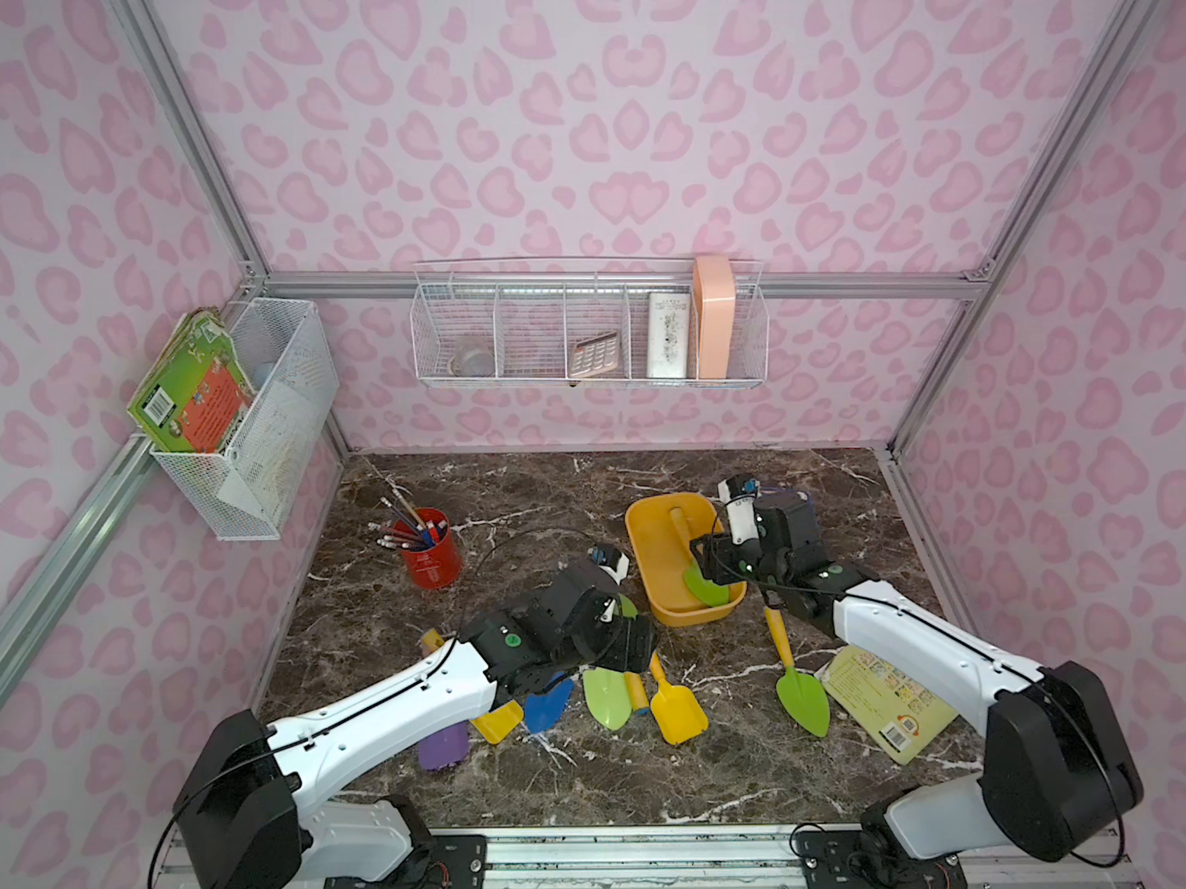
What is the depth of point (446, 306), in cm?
97.0
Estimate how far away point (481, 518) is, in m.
1.13
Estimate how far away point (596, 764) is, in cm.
83.5
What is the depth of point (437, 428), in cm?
124.0
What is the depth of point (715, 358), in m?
0.92
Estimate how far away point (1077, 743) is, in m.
0.47
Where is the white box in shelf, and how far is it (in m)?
(667, 312), 0.936 m
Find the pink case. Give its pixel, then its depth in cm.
(714, 274), 83.9 cm
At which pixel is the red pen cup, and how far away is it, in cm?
(435, 567), 96.5 cm
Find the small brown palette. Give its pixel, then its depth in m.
(596, 355), 0.961 m
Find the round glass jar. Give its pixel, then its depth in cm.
(473, 362), 94.4 cm
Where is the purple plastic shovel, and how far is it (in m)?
(452, 744), 0.846 m
